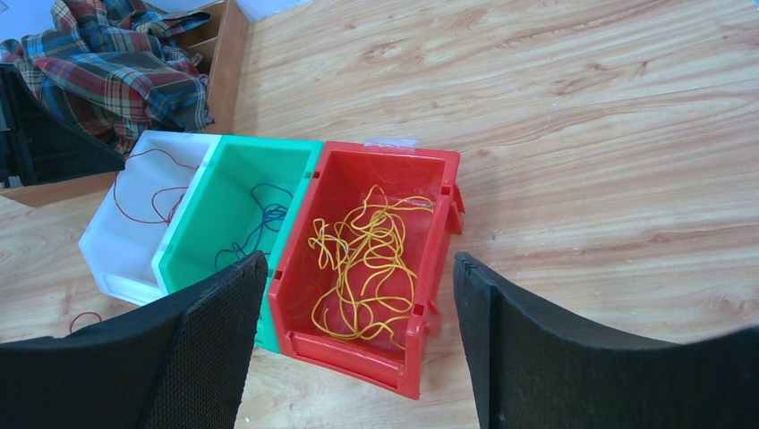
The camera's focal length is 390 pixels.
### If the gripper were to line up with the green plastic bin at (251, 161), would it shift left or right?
left

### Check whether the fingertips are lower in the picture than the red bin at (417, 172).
yes

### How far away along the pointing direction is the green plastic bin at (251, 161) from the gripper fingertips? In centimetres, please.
21.2 centimetres

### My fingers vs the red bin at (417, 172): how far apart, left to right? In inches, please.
right: 1.5 inches

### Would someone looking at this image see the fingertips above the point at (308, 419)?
yes

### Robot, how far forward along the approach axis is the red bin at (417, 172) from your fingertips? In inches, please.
5.8 inches

